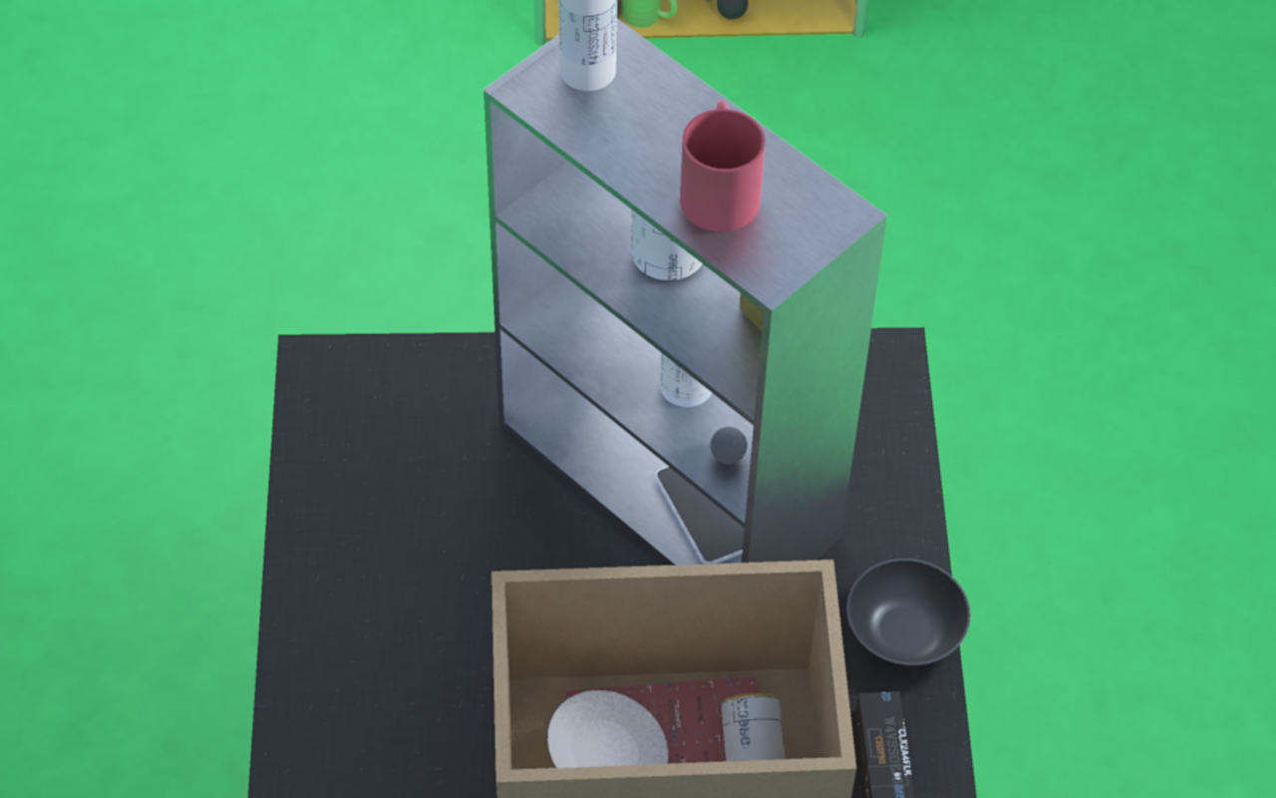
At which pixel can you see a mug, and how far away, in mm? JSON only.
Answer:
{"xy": [722, 169], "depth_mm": 2763}

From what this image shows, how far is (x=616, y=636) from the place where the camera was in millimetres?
3044

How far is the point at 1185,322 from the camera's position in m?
4.37

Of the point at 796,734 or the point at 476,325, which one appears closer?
the point at 796,734

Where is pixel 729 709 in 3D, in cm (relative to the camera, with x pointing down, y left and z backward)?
(34.9, -10.2, -298.1)

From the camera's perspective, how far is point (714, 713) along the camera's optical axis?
3.06 m

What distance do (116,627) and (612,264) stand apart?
1.39 m

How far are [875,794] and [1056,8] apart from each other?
7.146 ft

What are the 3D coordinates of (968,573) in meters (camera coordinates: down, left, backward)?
(0.267, -0.508, -4.081)

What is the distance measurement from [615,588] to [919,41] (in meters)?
2.03

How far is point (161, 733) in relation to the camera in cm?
389.7

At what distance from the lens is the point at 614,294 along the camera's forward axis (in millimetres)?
2925

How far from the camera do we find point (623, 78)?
284.0 cm

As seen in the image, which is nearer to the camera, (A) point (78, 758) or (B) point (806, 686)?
(B) point (806, 686)

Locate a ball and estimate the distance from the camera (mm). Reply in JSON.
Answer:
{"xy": [729, 445], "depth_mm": 3008}

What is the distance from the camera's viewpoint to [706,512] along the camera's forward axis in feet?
10.61

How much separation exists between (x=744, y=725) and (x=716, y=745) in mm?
84

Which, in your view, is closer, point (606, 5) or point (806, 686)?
point (606, 5)

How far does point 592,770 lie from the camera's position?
9.191 feet
